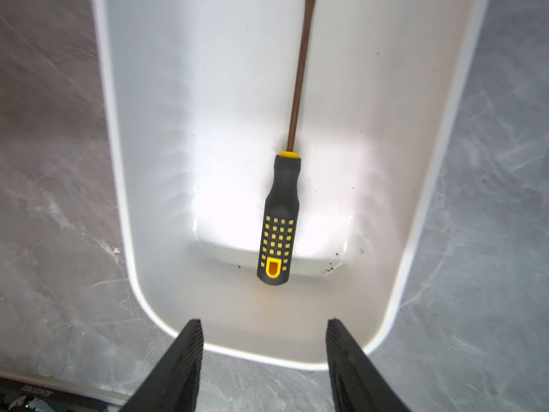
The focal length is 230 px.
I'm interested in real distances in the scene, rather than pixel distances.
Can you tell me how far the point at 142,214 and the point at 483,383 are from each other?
1.050ft

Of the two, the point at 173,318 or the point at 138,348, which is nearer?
the point at 173,318

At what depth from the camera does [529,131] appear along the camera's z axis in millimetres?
154

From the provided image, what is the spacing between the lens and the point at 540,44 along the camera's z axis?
13.9 cm

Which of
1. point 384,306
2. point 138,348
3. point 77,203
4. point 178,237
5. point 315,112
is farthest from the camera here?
point 138,348

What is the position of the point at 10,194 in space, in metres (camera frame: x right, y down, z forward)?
(-0.259, -0.010, 0.220)

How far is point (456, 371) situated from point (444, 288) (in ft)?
0.281

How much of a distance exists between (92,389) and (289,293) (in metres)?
0.305

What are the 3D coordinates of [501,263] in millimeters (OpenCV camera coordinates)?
(174, 41, 183)

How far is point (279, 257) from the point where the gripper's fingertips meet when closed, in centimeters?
7.6

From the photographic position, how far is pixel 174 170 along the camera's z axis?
0.172 m

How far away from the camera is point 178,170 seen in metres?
0.176

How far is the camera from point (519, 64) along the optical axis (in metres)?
0.143

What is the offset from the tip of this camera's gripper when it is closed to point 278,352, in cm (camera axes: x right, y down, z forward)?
(0.5, 4.4, 6.3)

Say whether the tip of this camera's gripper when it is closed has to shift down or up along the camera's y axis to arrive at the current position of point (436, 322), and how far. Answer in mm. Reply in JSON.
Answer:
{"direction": "down", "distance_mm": 46}

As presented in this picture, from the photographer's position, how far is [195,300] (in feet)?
0.605

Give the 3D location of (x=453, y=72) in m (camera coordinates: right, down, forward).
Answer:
(0.072, -0.050, 0.093)

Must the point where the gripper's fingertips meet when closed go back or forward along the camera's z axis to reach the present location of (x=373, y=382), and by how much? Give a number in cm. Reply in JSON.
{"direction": "back", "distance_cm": 3.0}

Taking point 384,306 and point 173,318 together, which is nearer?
point 384,306

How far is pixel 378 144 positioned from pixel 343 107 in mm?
34

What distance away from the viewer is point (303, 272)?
0.674 ft

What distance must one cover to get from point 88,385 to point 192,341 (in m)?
0.345

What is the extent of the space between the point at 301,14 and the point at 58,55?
0.616 ft

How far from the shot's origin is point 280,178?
0.166 metres

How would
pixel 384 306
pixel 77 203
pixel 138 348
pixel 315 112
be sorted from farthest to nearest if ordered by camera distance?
pixel 138 348, pixel 77 203, pixel 315 112, pixel 384 306

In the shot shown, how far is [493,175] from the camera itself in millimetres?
164
